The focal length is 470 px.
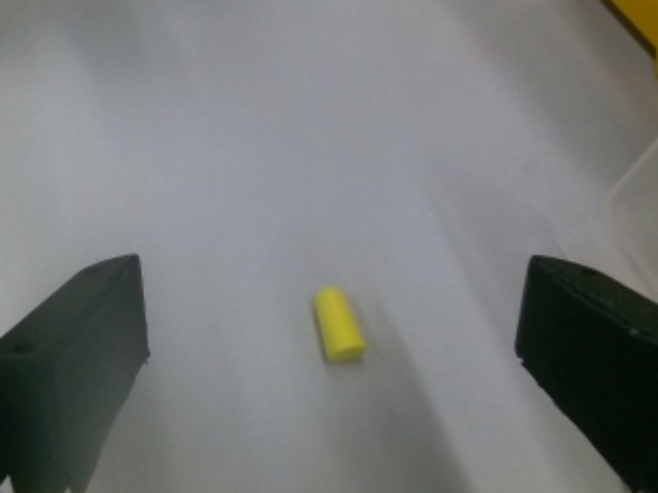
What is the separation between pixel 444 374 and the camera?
0.155 meters

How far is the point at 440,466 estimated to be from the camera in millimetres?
143

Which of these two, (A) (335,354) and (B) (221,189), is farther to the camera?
(B) (221,189)

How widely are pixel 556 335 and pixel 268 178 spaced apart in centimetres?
12.8

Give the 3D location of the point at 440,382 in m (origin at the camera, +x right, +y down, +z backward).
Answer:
(0.036, 0.044, -0.154)

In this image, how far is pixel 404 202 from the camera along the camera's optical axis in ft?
0.608

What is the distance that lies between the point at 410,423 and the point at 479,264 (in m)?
0.062

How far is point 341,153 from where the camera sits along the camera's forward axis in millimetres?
196

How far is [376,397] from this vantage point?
0.151m

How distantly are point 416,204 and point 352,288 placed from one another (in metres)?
0.044

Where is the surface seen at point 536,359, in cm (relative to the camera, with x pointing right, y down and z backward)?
(4.1, 2.2, -9.6)

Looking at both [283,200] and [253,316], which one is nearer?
[253,316]

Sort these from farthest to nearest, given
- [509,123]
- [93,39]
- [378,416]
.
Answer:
1. [93,39]
2. [509,123]
3. [378,416]

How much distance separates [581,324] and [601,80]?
175 mm

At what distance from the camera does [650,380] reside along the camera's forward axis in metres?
0.071

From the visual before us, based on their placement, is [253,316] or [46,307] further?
[253,316]

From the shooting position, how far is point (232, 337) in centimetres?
15.9

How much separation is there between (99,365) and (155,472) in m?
0.084

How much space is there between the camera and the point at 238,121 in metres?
0.204

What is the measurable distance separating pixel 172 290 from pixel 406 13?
179 mm

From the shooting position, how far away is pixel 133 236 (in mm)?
176

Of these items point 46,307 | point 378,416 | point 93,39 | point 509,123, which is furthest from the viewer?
point 93,39

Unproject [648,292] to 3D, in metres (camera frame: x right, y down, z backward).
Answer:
(0.109, 0.016, -0.169)
